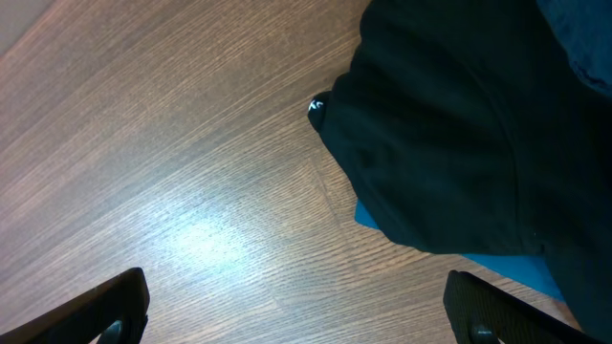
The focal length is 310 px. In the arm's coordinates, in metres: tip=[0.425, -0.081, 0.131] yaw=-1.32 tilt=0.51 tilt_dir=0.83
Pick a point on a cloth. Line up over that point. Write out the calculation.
Cloth: at (523, 268)
Going straight down, the gripper lands at: (358, 218)
Gap right in the picture ≈ 0.104 m
Gap up in the picture ≈ -0.027 m
Picture right, in the arm's axes = (cos(yaw), sin(yaw)) = (cos(-1.32), sin(-1.32)) = (0.248, -0.969)
Picture up, in the arm's axes = (-sin(yaw), cos(yaw)) = (0.969, 0.248)
Move = gap right × picture right + gap up × picture up = 0.104 × (0.248, -0.969) + (-0.027) × (0.969, 0.248) = (0.000, -0.107) m
New position = tip + move = (0.425, -0.081) + (0.000, -0.107) = (0.425, -0.188) m
Distance to move = √(0.000² + (-0.107)²) = 0.107 m
Lined up before moving (within 0.02 m)? 0.107 ≥ 0.02, so no
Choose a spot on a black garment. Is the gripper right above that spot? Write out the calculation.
Black garment: at (457, 124)
Going straight down, the gripper lands at: (358, 218)
Gap right in the picture ≈ 0.062 m
Gap up in the picture ≈ 0.062 m
Picture right, in the arm's axes = (cos(yaw), sin(yaw)) = (cos(-1.32), sin(-1.32)) = (0.248, -0.969)
Picture up, in the arm's axes = (-sin(yaw), cos(yaw)) = (0.969, 0.248)
Move = gap right × picture right + gap up × picture up = 0.062 × (0.248, -0.969) + 0.062 × (0.969, 0.248) = (0.075, -0.045) m
New position = tip + move = (0.425, -0.081) + (0.075, -0.045) = (0.500, -0.126) m
Distance to move = √(0.075² + (-0.045)²) = 0.087 m
Lined up (within 0.02 m)? 0.087 ≥ 0.02, so no
